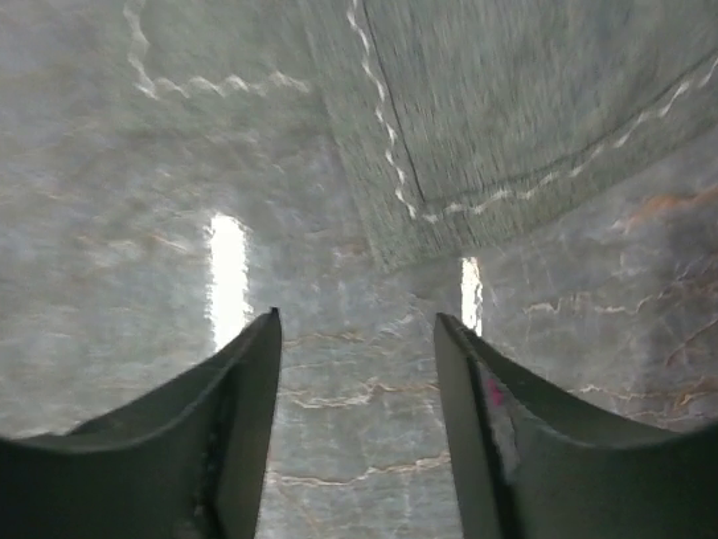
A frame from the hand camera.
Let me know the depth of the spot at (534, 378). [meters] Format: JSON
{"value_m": 0.097}
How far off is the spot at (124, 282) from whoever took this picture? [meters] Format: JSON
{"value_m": 0.253}
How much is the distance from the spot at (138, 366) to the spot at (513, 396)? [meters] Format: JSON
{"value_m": 0.219}
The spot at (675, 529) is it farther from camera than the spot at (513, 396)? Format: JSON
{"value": false}
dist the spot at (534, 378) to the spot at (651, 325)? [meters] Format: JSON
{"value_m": 0.165}
